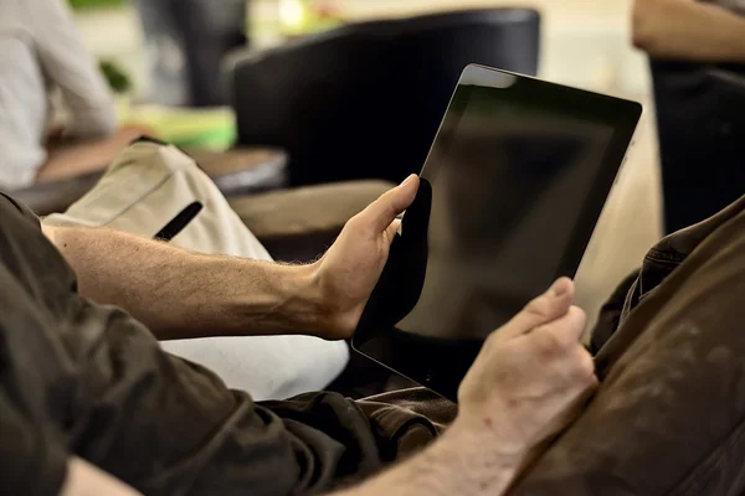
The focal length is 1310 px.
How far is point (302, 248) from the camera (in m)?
1.288
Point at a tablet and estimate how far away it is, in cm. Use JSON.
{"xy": [492, 220], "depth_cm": 100.3}
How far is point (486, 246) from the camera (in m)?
0.998
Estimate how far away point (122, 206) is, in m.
1.222
